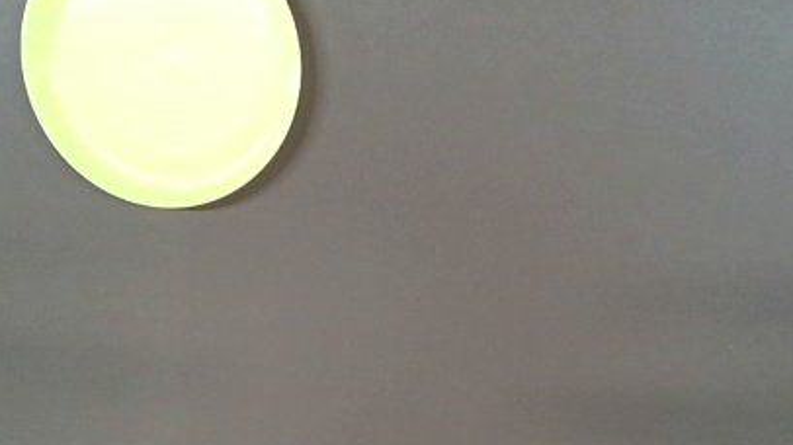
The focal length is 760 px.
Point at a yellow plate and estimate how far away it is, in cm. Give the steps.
Pixel: (161, 57)
Edges: (20, 57), (301, 57)
Apparent span = 301 - 20 = 281 px
Physical span ≈ 18.5 cm
Distance = focal length × physical span / apparent span = 760 × 18.5 / 281 = 50.0 cm
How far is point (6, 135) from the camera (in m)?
0.52
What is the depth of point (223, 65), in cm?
49.4
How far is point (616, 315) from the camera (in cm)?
52.3
